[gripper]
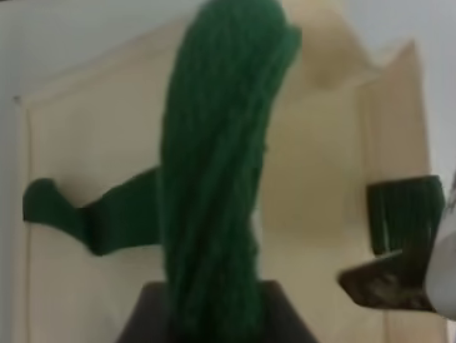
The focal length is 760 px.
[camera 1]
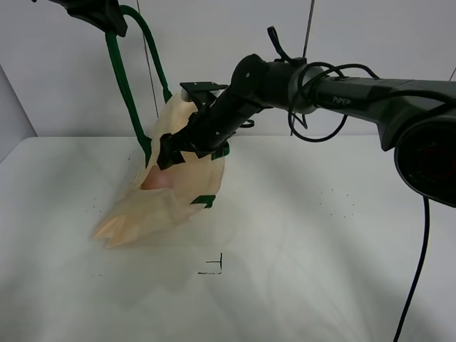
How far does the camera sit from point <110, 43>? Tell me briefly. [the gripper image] Close to 519mm.
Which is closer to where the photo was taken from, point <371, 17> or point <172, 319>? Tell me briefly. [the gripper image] Point <172, 319> sits closer.
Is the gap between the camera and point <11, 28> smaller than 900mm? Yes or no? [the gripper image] Yes.
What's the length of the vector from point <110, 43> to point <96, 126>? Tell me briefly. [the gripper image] Just about 71mm.
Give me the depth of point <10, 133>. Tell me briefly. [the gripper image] It's about 493mm away.
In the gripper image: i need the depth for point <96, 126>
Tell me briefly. The depth is 482mm.
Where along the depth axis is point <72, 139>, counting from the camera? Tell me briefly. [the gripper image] Maybe 484mm.
